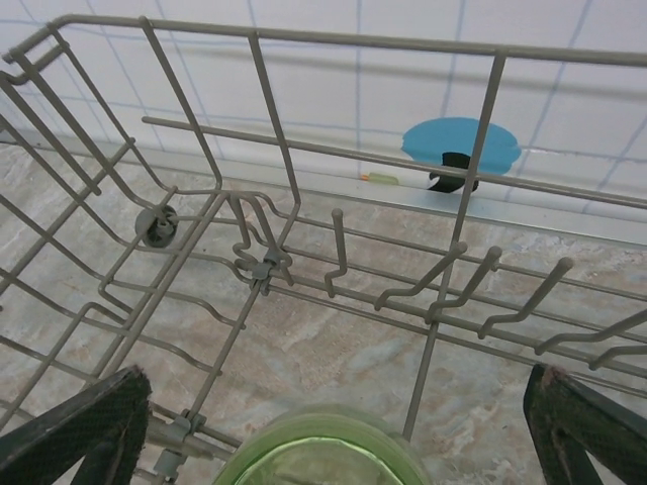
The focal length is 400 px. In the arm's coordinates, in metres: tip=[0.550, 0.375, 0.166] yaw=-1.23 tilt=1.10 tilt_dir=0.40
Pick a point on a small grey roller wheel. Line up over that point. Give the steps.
Small grey roller wheel: at (158, 231)
Where the gripper would land: (341, 403)
Error right in the image ~ -0.149 m
Error up in the image ~ 0.158 m
Image right, in the arm's axes = (cos(yaw), sin(yaw)) = (cos(-1.23), sin(-1.23)) = (0.334, -0.942)
Image up, in the arm's axes = (-sin(yaw), cos(yaw)) = (0.942, 0.334)
Move = error right * image right + error up * image up = -0.149 * (0.334, -0.942) + 0.158 * (0.942, 0.334) = (0.099, 0.193) m
Target = tip + move = (0.550, 0.375) + (0.099, 0.193) = (0.649, 0.568) m
Distance to move = sqrt(0.099**2 + 0.193**2) = 0.217 m
Lined up to begin with (within 0.02 m)? 0.217 >= 0.02, so no
